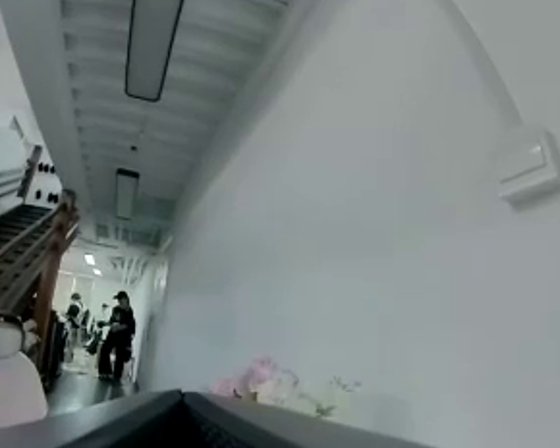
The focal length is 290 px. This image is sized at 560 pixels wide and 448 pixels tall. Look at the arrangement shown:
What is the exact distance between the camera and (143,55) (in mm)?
1180

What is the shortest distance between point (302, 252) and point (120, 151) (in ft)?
8.058

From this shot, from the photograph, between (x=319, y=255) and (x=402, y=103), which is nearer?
(x=402, y=103)

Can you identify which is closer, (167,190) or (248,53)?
(248,53)

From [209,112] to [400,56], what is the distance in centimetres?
175.7

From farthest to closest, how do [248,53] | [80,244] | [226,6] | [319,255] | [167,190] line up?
[80,244] → [167,190] → [248,53] → [226,6] → [319,255]

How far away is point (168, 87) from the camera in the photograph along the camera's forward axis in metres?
1.860

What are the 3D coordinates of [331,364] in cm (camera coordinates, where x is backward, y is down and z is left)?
(-66.7, 32.3, -13.4)

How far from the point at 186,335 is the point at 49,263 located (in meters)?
1.894

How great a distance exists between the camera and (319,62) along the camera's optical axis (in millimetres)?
1009

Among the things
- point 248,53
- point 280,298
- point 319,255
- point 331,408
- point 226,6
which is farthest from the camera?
point 248,53

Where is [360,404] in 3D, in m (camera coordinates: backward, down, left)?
(-0.556, 0.359, -0.184)

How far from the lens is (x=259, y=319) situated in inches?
40.66

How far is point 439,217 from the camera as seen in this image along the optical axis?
529mm

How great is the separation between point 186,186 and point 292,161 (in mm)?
2466

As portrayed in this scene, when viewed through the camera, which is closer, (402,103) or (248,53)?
(402,103)

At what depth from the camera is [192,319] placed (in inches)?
73.54

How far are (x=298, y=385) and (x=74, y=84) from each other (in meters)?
2.335

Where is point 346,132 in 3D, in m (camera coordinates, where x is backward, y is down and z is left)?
(-0.821, -0.249, -0.188)

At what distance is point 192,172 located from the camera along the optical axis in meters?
3.018

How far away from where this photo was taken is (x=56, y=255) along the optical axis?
2.537m

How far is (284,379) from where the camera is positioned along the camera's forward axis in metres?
0.416

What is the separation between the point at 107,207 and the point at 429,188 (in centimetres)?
433.9
